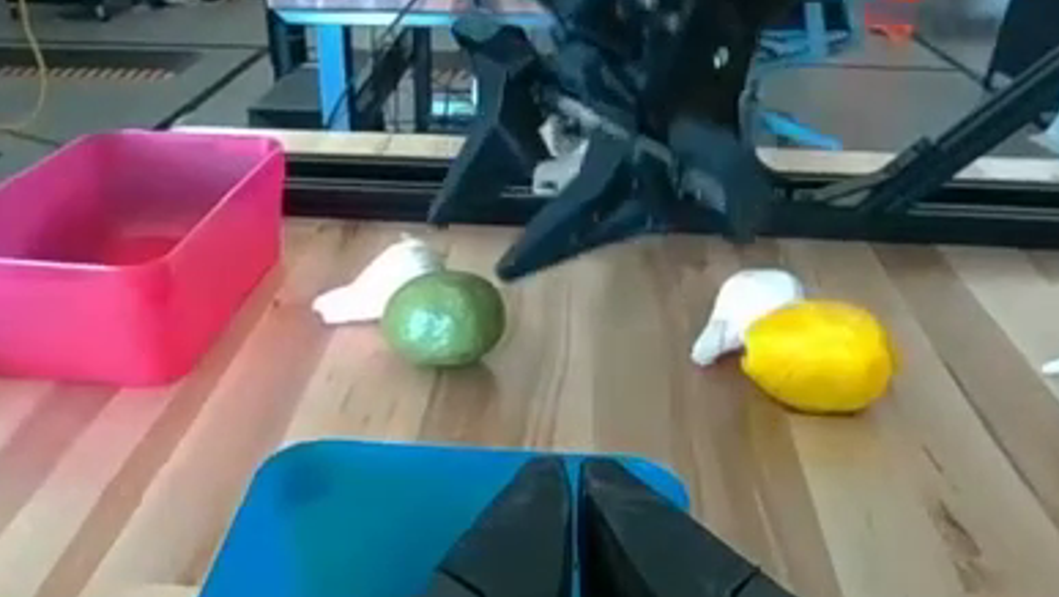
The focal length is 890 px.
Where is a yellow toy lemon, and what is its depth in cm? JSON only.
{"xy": [816, 360], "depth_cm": 38.8}
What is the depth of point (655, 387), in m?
0.424
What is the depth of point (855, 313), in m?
0.399
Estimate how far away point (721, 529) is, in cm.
33.9
